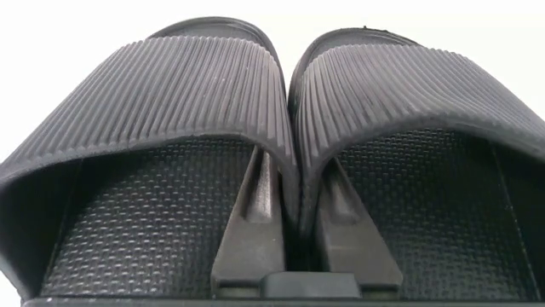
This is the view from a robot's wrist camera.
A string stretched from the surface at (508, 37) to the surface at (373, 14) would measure ten centimetres.
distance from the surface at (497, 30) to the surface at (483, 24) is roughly one centimetre
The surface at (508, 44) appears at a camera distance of twenty-one centimetres.
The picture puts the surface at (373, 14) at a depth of twenty-two centimetres.
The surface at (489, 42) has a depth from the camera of twenty-one centimetres.
